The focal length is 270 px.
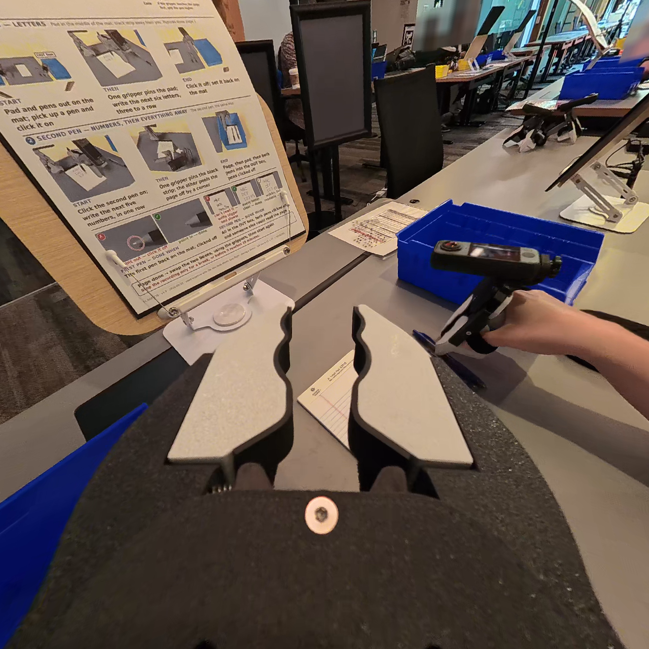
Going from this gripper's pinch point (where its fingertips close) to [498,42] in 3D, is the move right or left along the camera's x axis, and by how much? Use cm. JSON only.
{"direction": "right", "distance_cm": 273.5}

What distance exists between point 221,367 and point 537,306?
364 millimetres

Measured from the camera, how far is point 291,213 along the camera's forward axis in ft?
1.474

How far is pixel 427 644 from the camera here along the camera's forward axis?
37mm

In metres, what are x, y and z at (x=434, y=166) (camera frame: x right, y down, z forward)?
(0.550, -0.788, 1.361)

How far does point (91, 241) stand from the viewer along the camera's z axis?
30.1 centimetres

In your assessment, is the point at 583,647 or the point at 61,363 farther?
the point at 61,363

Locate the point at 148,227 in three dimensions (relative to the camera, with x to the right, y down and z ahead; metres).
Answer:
(-0.214, -0.118, 0.330)

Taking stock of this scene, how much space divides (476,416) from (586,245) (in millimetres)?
620

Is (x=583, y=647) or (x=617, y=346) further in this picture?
(x=617, y=346)

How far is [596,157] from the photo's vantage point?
62.3 centimetres

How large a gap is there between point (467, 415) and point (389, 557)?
43 millimetres

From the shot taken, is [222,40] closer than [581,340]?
No

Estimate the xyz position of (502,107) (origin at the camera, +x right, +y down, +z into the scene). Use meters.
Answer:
(3.211, -3.911, 4.903)

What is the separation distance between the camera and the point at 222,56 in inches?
13.95

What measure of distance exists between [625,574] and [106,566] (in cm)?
41.8

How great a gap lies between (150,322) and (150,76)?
0.286m

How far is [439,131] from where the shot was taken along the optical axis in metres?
1.337

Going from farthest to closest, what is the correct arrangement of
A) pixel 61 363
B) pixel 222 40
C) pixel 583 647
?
pixel 61 363 → pixel 222 40 → pixel 583 647

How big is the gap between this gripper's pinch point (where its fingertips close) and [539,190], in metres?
1.141

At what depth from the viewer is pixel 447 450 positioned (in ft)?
0.213

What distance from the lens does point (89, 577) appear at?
4.5cm

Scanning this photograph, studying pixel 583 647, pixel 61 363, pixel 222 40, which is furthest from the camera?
pixel 61 363

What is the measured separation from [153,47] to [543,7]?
7.658 metres

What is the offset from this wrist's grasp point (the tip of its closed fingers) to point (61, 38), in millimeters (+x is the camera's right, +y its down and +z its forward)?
(-259, -275, 125)

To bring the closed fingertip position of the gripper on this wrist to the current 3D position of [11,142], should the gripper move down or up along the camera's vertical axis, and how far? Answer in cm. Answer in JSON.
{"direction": "up", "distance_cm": 16.2}

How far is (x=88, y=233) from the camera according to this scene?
298mm
